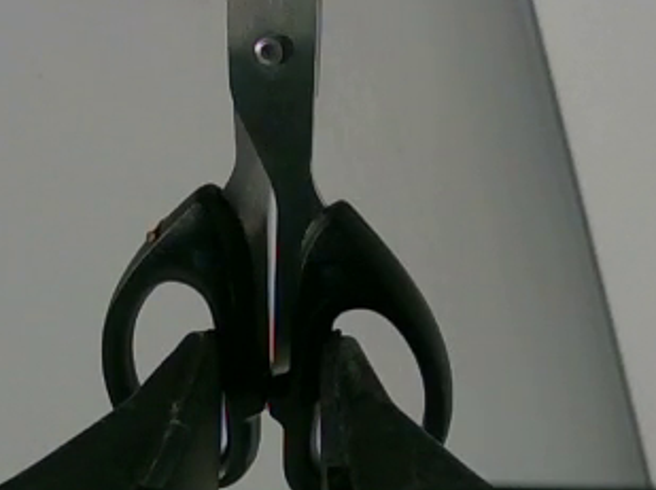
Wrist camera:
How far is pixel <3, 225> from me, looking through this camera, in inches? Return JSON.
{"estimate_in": 21.6}
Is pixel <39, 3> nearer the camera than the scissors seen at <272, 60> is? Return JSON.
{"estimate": false}
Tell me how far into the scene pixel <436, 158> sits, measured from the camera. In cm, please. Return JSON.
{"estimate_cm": 59.3}
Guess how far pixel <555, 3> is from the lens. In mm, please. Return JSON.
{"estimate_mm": 490}
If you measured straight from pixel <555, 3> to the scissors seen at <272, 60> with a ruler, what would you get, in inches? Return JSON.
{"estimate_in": 16.1}
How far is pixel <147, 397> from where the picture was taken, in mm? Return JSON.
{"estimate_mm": 109}
